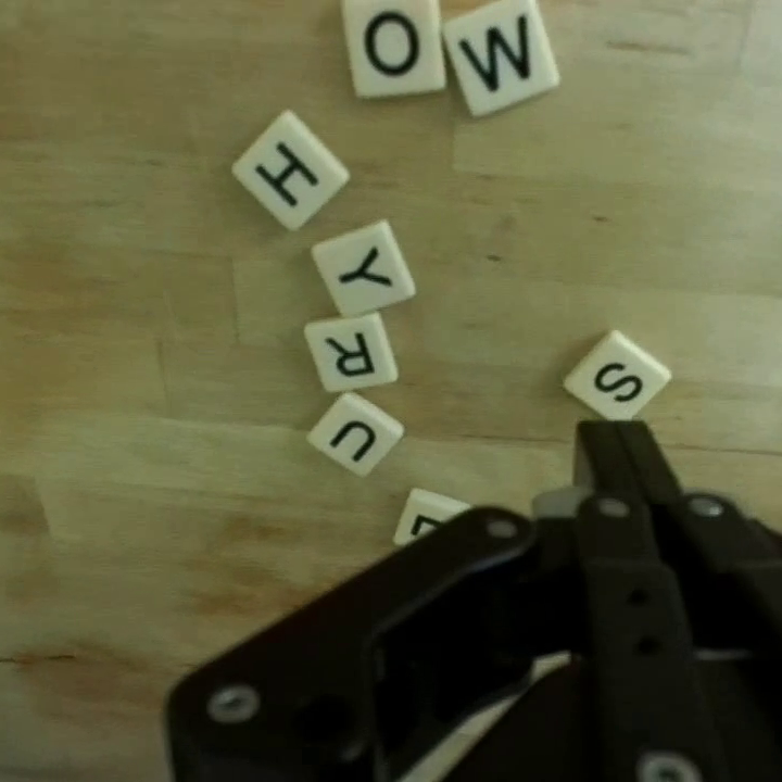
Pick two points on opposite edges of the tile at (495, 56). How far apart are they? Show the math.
Real size ≈ 1.9 cm
Edge pixels: (455, 71), (548, 37)
Apparent size = √((548 - 455)² + (71 - 37)²) = 99 px
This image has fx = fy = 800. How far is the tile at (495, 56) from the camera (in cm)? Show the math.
Distance = focal length × real size / apparent size = 800 × 1.9 / 99 = 15.4 cm
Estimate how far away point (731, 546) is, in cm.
11.5
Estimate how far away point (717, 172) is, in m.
0.169
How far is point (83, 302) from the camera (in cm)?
19.7
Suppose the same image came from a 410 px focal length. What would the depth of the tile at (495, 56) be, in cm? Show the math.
Distance = focal length × real size / apparent size = 410 × 1.9 / 99 = 7.9 cm
